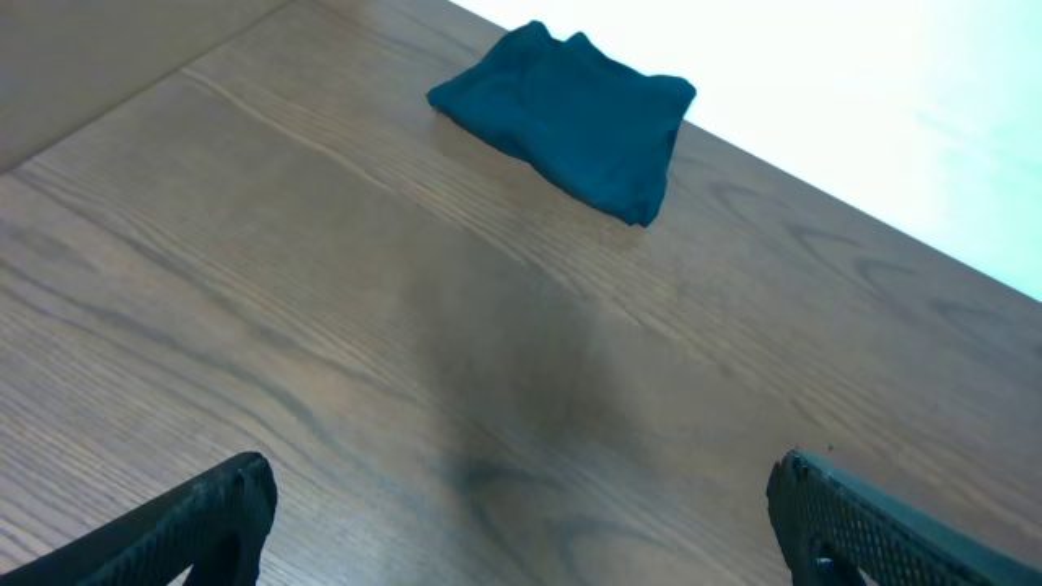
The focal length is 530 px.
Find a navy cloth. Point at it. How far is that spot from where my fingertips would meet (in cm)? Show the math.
Where the fingertips would meet: pixel (519, 480), depth ≈ 9.5 cm
Navy cloth: pixel (577, 114), depth ≈ 63.6 cm
Forward = object depth - fingertip depth = 63.6 - 9.5 = 54.1 cm
Right of the fingertips ≈ 6.4 cm
Down from the fingertips ≈ -24.9 cm
Total distance = √(forward² + right² + down²) = √(54.1² + 6.4² + (-24.9)²) = 59.9 cm
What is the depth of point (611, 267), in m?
0.57
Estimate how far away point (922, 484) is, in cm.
51.5
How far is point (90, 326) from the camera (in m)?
0.43
